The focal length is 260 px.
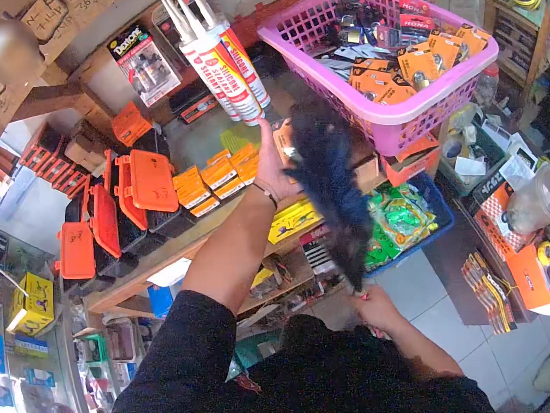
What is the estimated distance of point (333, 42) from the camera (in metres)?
0.53

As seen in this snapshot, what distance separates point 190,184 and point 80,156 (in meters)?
0.39

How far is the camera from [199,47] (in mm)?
373

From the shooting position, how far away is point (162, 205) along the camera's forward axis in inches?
15.99

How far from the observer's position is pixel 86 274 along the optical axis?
17.35 inches

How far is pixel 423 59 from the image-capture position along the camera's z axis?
0.32 metres

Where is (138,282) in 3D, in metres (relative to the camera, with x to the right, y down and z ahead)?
(-0.290, 0.167, 0.494)

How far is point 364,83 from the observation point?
0.36m

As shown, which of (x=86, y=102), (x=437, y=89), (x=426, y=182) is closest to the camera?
(x=437, y=89)

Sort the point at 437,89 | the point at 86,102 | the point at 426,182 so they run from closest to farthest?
the point at 437,89, the point at 86,102, the point at 426,182

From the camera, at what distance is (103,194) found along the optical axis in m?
0.45

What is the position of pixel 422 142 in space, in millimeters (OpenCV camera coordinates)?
(354, -146, 545)

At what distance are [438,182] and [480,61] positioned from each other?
0.57 m

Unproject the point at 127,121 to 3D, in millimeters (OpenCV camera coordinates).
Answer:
(-375, -211, 571)

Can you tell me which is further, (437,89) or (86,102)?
(86,102)

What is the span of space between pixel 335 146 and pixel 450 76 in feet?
0.69

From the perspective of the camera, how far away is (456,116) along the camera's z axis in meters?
0.67

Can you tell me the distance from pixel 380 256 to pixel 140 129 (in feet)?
2.44

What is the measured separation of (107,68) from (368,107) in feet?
2.10

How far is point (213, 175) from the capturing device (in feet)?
1.40

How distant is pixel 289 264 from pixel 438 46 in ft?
2.62
